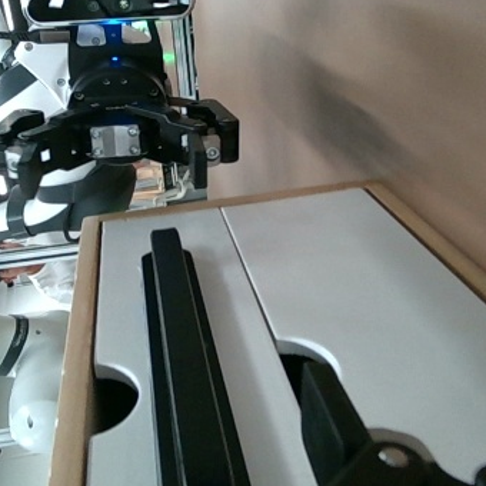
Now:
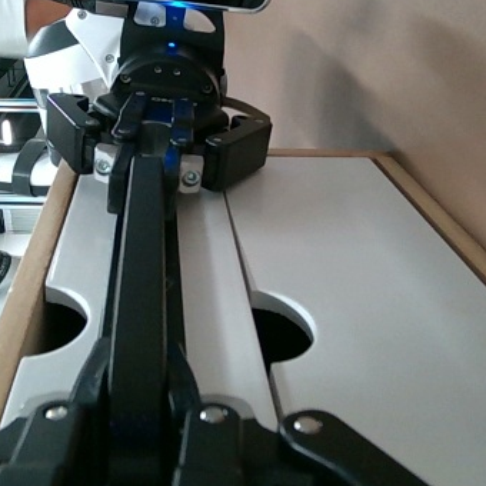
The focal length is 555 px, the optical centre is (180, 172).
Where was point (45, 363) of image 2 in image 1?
[111, 443]
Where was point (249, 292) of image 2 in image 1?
[275, 344]
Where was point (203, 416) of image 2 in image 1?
on the gripper
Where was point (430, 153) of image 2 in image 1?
[417, 179]
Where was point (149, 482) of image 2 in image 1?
moved
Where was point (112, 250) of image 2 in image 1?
[146, 319]
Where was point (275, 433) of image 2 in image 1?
on the gripper
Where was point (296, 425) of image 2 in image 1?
on the gripper
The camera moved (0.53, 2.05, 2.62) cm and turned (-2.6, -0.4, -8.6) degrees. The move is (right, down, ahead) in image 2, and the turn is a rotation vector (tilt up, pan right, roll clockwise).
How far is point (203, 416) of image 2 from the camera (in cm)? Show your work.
In image 1: it moves with the camera, so can't triangulate
Estimated depth ≈ 11.7 cm
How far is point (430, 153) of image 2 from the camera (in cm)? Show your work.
In image 1: (417, 179)
Lens distortion: small
Corrected for the turn = (417, 179) rotated by (2.6, 0.4, 8.6) degrees = (420, 190)
Shift in y = 190 - 153 = 37 px
Pixels from centre = 190 - 172 = 18 px
Depth = (focal length * move down - pixels from centre * move ahead) / shift = (555 * 2.05 - 18 * 2.62) / 37 = (1137.75 - 47.16) / 37 = 1090.59 / 37 = 29.5 cm
